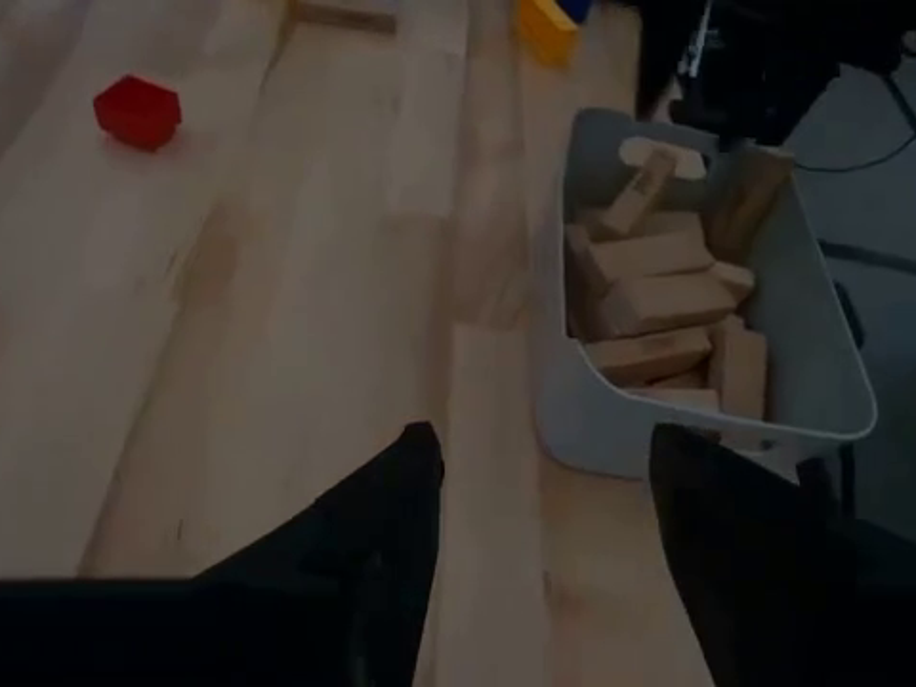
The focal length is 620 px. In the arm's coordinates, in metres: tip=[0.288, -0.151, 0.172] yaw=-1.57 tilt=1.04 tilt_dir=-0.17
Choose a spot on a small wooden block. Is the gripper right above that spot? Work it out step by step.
Small wooden block: pixel (653, 304)
Where the gripper would land: (397, 663)
Offset right in the image ≈ 0.101 m
Offset up in the image ≈ 0.155 m
Image right, in the arm's axes = (cos(yaw), sin(yaw)) = (cos(-1.57), sin(-1.57)) = (0.001, -1.000)
Image up, in the arm's axes = (-sin(yaw), cos(yaw)) = (1.000, 0.001)
Move = offset right × image right + offset up × image up = 0.101 × (0.001, -1.000) + 0.155 × (1.000, 0.001) = (0.155, -0.101) m
Goal = tip + move = (0.288, -0.151) + (0.155, -0.101) = (0.443, -0.252) m
Length of the move = √(0.155² + (-0.101)²) = 0.185 m
Lined up (within 0.02 m)? 0.185 ≥ 0.02, so no
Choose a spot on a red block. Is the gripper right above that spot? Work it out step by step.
Red block: pixel (136, 105)
Where the gripper would land: (397, 663)
Offset right in the image ≈ -0.180 m
Offset up in the image ≈ 0.268 m
Image right, in the arm's axes = (cos(yaw), sin(yaw)) = (cos(-1.57), sin(-1.57)) = (0.001, -1.000)
Image up, in the arm's axes = (-sin(yaw), cos(yaw)) = (1.000, 0.001)
Move = offset right × image right + offset up × image up = -0.180 × (0.001, -1.000) + 0.268 × (1.000, 0.001) = (0.268, 0.180) m
Goal = tip + move = (0.288, -0.151) + (0.268, 0.180) = (0.556, 0.029) m
Length of the move = √(0.268² + 0.180²) = 0.323 m
Lined up (within 0.02 m)? 0.323 ≥ 0.02, so no
